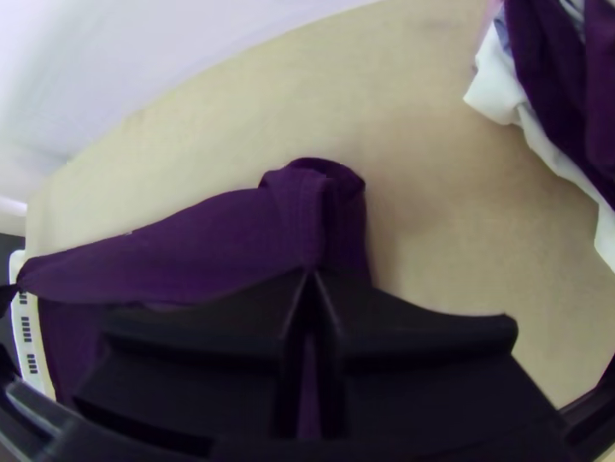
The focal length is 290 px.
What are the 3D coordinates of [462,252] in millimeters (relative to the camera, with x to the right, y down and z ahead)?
(82, 13, 141)

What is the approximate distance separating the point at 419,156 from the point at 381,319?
126 mm

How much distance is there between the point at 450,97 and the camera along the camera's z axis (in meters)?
0.15

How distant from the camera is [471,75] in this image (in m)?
0.14

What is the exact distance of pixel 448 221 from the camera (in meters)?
0.14

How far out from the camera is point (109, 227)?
272 millimetres

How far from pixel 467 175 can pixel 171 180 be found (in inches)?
8.86

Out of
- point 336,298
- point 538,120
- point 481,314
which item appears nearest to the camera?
point 336,298

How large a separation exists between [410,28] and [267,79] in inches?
4.46

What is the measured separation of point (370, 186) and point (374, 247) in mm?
35

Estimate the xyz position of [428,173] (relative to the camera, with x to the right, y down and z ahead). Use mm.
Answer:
(67, -31, 151)

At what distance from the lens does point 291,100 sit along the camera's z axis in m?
0.19

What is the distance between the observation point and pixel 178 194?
0.23 metres

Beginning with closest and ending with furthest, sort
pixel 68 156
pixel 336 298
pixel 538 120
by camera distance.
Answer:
1. pixel 336 298
2. pixel 538 120
3. pixel 68 156

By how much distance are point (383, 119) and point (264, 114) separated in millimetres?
86

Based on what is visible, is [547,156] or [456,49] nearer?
[547,156]

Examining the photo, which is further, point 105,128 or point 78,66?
point 105,128

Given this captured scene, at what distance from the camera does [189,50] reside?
29.8 cm

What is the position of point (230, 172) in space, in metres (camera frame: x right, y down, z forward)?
(-0.056, -0.042, 0.205)

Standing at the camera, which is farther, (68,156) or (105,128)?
(68,156)

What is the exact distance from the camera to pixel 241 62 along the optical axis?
21.4 cm

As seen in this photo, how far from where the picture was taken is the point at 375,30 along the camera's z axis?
0.551ft

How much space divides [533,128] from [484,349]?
11.5 centimetres
